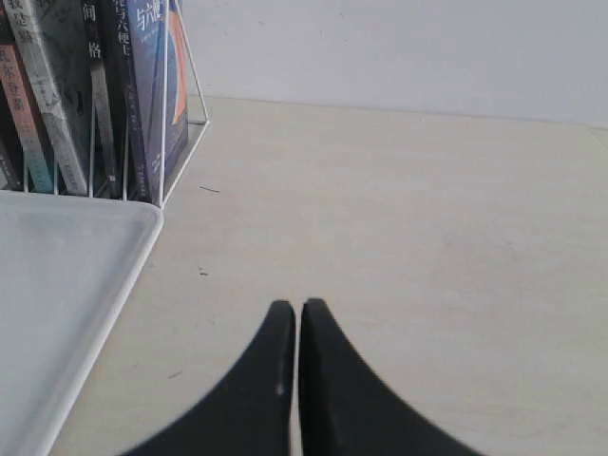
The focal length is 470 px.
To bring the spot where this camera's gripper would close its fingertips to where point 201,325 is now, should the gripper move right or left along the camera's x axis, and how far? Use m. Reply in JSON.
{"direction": "left", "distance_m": 0.072}

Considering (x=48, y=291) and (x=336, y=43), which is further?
(x=336, y=43)

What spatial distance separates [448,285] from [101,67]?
0.330 m

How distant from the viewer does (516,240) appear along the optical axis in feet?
1.426

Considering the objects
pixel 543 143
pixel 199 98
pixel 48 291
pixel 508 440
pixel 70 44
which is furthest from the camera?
pixel 199 98

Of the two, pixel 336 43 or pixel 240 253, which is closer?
pixel 240 253

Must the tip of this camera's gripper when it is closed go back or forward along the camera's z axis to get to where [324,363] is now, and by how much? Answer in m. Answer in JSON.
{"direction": "back", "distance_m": 0.034}

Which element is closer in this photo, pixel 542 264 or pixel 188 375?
pixel 188 375

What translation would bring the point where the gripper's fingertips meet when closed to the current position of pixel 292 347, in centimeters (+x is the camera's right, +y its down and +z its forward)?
(-0.1, -0.4, -2.7)

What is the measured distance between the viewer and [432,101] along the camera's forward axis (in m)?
0.646

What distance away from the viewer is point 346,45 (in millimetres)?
612

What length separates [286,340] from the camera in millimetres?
94

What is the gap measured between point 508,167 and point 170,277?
0.397 metres

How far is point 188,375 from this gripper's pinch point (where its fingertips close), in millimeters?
216

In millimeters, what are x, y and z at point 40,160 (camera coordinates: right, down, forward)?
(-237, -43, 428)

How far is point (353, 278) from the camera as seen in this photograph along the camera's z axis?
386 millimetres

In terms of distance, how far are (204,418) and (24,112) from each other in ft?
1.360

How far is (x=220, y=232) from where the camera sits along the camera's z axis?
1.397 ft

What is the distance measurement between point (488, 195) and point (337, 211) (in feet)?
0.544

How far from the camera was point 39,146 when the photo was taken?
42.0cm

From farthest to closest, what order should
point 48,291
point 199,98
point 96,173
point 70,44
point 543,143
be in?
point 199,98 → point 543,143 → point 96,173 → point 70,44 → point 48,291

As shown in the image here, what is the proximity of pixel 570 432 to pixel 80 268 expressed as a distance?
14.33 inches

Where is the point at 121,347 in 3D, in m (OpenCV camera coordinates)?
(-0.123, 0.095, 0.322)

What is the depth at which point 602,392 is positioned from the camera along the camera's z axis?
310 mm

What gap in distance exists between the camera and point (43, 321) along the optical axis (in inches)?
13.21

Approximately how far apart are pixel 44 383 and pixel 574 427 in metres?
0.330

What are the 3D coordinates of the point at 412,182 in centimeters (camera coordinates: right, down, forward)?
(12.0, -2.7, 50.9)
